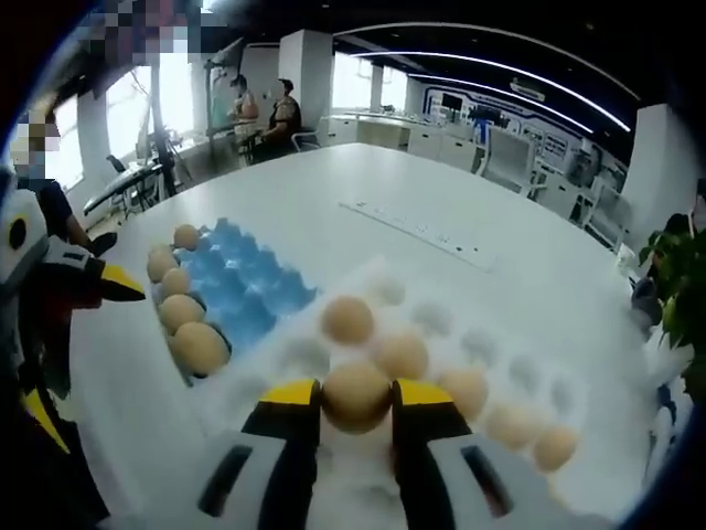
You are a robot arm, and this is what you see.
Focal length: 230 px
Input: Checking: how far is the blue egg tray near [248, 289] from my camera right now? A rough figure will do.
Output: The estimated depth of the blue egg tray near [248, 289] from the camera is 205 mm.
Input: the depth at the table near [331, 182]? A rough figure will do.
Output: The table near [331, 182] sits 533 mm from the camera.
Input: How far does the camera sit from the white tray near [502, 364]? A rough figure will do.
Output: The range from the camera to the white tray near [502, 364] is 160 mm.
